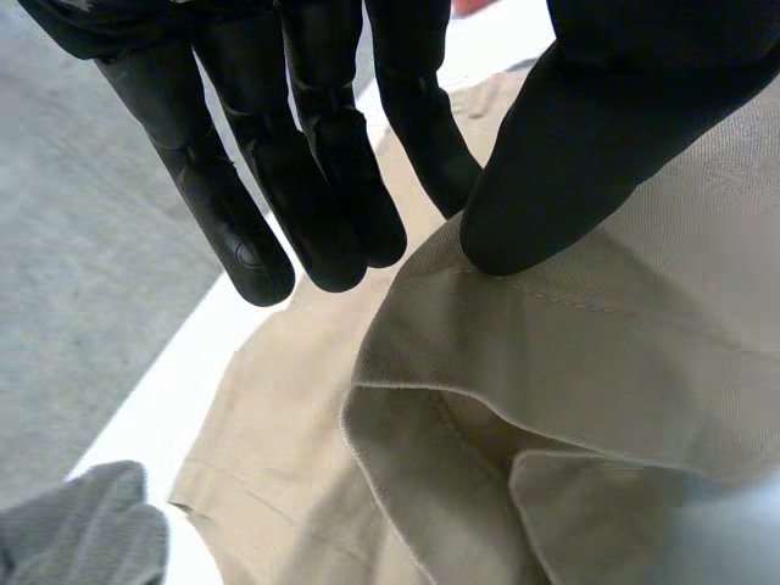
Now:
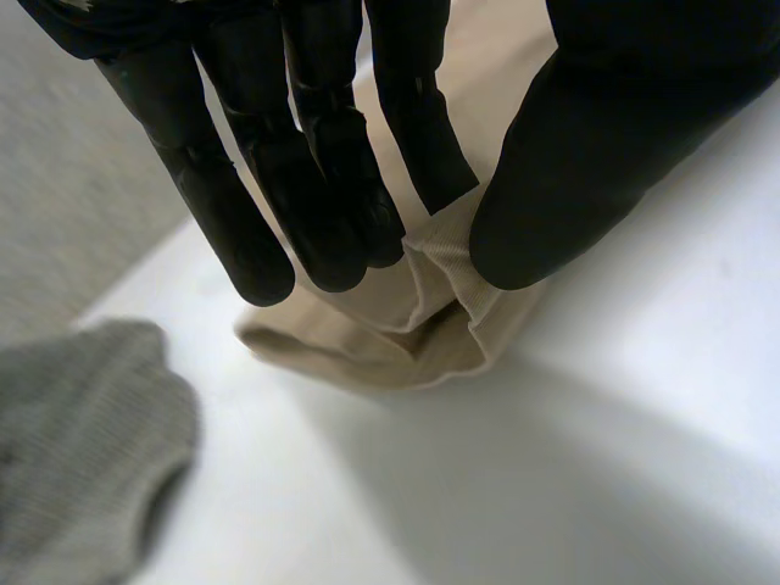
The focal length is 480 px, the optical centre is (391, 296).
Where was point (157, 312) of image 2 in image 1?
[138, 447]
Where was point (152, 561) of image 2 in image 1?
out of view
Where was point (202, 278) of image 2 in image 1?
[170, 412]
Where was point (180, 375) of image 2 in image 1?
[154, 506]
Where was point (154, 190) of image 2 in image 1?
[128, 334]
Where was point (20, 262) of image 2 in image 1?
[21, 421]
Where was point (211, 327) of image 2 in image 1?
[175, 458]
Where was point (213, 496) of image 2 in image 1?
out of view
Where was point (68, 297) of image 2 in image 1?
[67, 442]
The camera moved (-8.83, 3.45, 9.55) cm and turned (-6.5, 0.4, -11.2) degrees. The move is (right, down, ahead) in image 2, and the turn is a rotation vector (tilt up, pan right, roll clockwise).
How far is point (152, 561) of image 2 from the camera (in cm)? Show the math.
Same point in image 1: out of view, so can't triangulate
Depth by eye: about 21.1 cm
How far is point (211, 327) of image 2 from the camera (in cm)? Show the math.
Same point in image 1: (175, 458)
Lens distortion: small
With the camera's turn undone = (175, 458) rotated by (6.5, -0.4, 11.2) degrees = (155, 356)
Shift in x = 155 - 211 = -56 px
Pixels from centre = 155 - 391 = -236 px
Depth = (focal length * move right - pixels from centre * move ahead) / shift = (480 * (-8.83) - (-236) * 9.55) / (-56) = (-4238.4 - (-2253.8)) / (-56) = -1984.6 / (-56) = 35.4 cm
